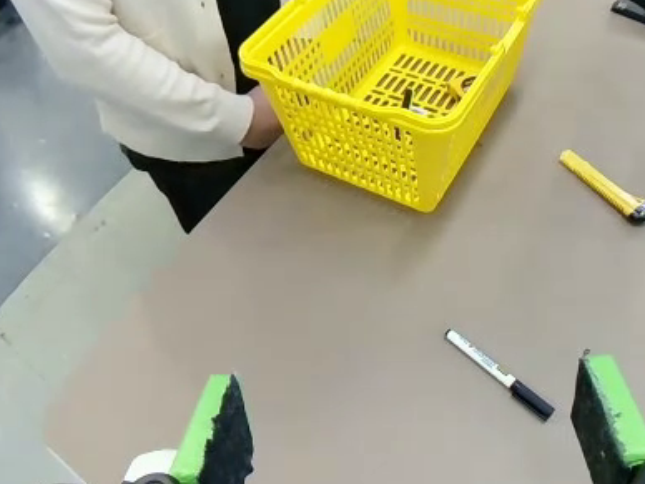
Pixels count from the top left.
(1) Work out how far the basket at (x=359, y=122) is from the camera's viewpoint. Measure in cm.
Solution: About 60.1 centimeters from the camera.
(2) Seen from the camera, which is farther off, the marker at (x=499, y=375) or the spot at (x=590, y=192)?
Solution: The spot at (x=590, y=192) lies farther out.
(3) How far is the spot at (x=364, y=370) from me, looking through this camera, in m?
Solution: Estimated at 0.606 meters.
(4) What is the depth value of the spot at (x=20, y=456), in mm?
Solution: 1510 millimeters, roughly.
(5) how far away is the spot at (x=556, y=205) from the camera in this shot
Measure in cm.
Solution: I'd estimate 68.8 centimeters.
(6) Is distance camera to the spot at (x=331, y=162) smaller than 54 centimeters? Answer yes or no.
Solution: No
